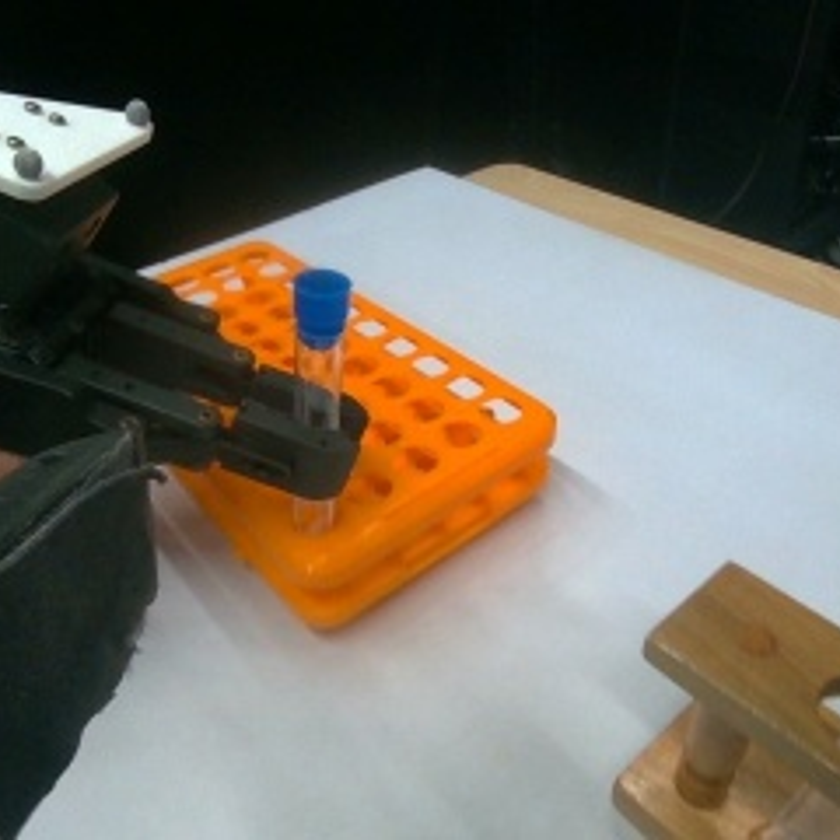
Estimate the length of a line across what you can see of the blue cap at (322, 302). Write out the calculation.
Physical size ≈ 2.1 cm
Endpoints: (322, 271), (322, 348)
Size in pixels = 348 − 271 = 77 px
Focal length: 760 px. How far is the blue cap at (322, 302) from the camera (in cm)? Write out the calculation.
Depth = focal length × physical size ÷ size in pixels = 760 × 2.1 ÷ 77 = 20.7 cm
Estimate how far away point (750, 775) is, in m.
0.217
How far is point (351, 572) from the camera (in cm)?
25.8
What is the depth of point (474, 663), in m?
0.272
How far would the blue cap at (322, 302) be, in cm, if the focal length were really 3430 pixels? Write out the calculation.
Depth = focal length × physical size ÷ size in pixels = 3430 × 2.1 ÷ 77 = 93.5 cm
